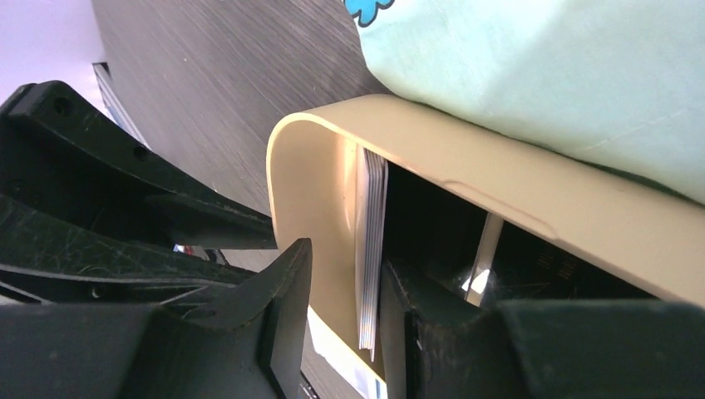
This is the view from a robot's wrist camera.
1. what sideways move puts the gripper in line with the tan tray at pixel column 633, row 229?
Right 61 millimetres
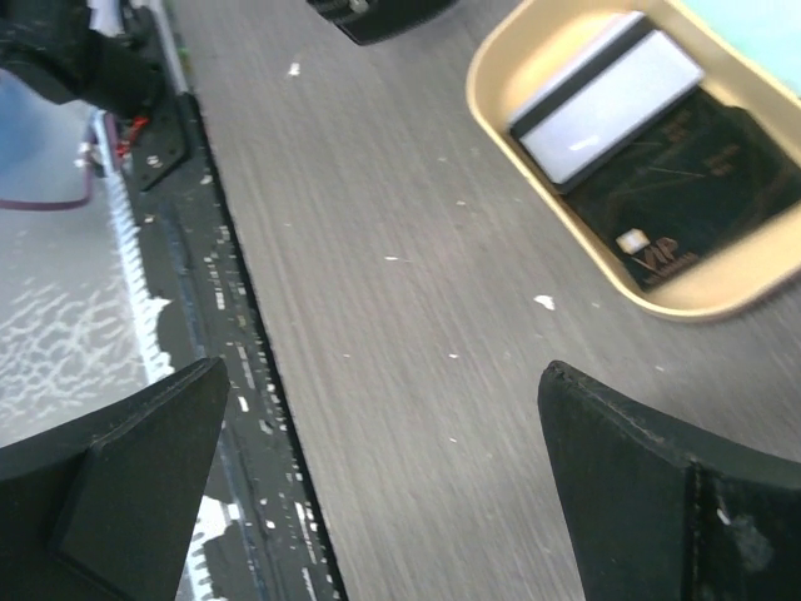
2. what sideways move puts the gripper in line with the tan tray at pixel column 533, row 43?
Right 87 millimetres
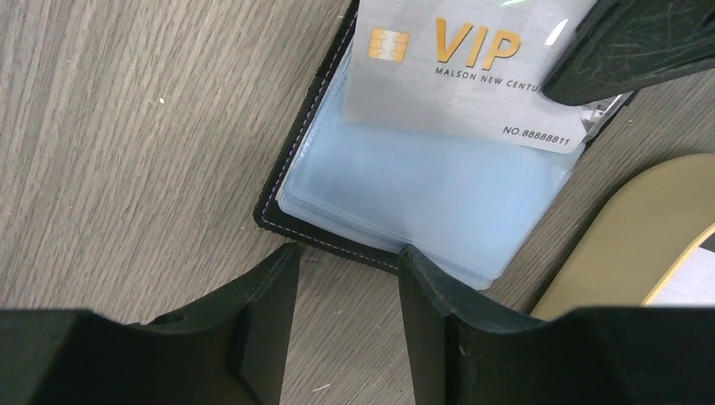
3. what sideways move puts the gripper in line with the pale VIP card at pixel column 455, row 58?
Right 35 millimetres
